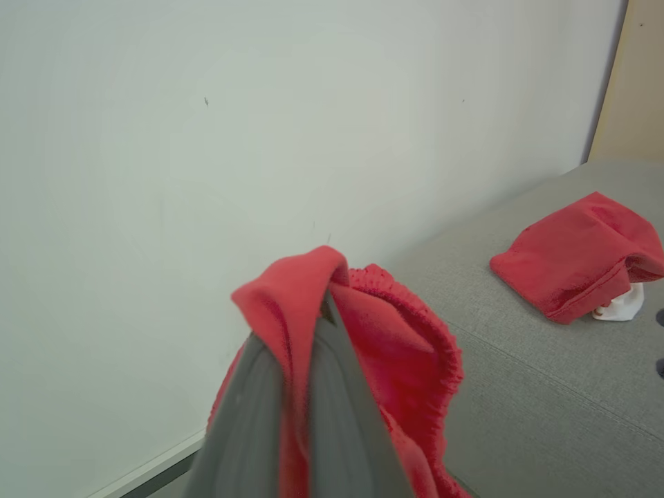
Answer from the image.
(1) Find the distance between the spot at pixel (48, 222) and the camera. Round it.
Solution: Depth: 33 cm.
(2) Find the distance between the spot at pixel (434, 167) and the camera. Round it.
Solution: Depth: 76 cm.
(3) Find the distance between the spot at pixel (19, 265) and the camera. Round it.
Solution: Depth: 32 cm.
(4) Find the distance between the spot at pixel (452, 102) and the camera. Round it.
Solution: Depth: 72 cm.
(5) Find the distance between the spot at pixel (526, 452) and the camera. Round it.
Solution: Depth: 38 cm.
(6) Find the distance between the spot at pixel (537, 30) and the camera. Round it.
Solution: Depth: 84 cm.
